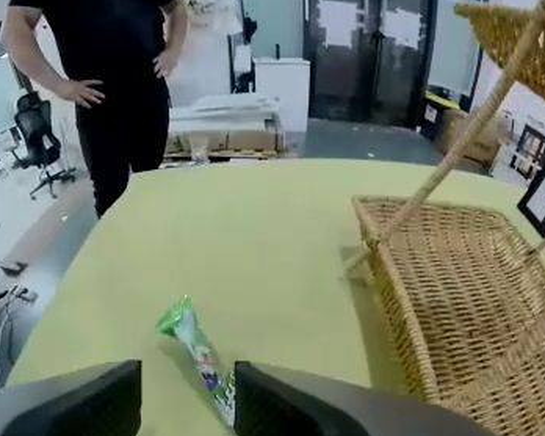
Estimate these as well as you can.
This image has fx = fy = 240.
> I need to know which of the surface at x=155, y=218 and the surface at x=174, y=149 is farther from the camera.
The surface at x=174, y=149
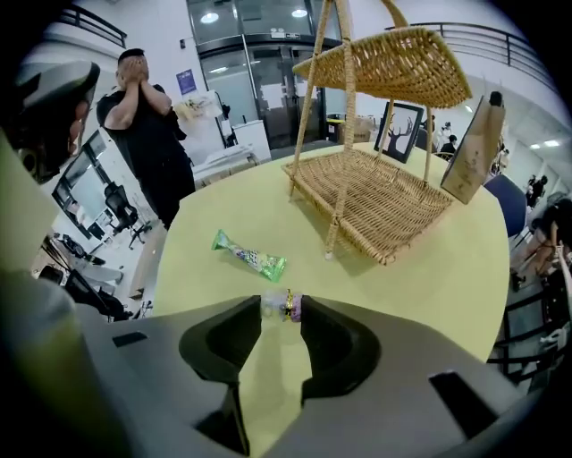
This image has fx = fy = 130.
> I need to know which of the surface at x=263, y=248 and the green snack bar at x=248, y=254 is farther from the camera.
The surface at x=263, y=248
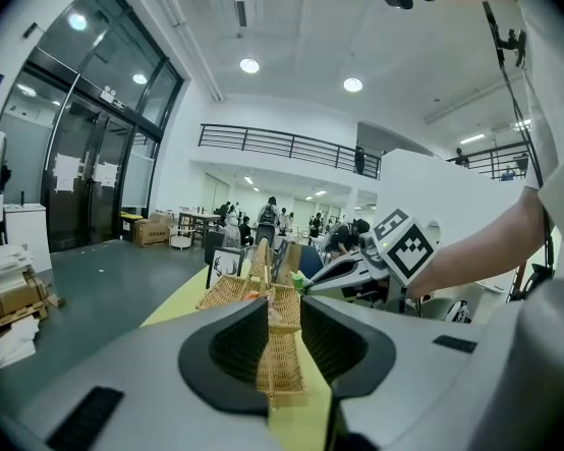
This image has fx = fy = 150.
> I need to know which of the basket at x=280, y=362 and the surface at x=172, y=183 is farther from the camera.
The surface at x=172, y=183
